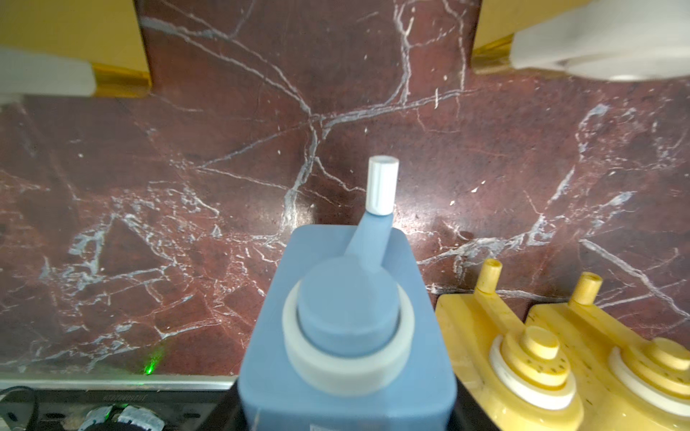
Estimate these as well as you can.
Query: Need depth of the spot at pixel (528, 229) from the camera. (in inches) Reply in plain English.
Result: That's 6.6 inches.
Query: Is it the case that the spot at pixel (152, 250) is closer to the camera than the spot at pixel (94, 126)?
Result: Nope.
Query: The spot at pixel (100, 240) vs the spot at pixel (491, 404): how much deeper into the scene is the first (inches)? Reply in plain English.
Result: About 1.5 inches.
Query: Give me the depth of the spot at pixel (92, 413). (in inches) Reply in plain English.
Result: The depth is 7.4 inches.
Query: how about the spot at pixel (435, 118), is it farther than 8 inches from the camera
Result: Nope.
